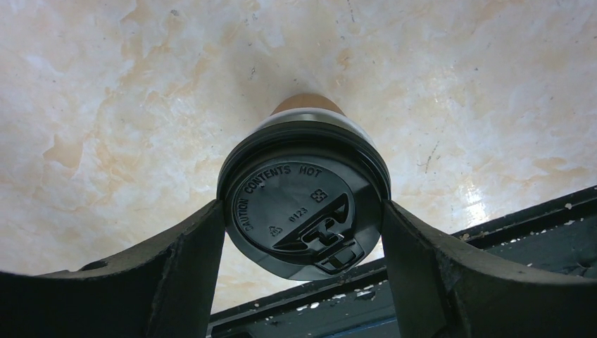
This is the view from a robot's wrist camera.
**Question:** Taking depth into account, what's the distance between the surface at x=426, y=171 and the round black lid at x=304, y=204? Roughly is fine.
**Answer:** 0.18 m.

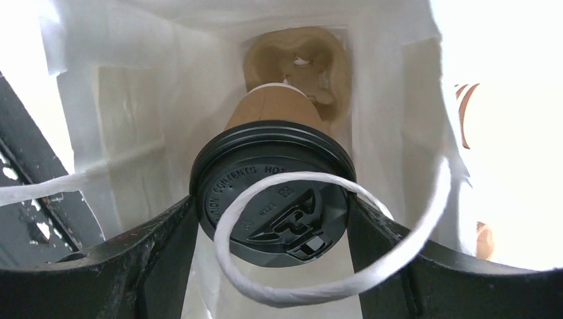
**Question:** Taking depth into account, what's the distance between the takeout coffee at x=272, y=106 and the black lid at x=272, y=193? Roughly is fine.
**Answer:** 0.05 m.

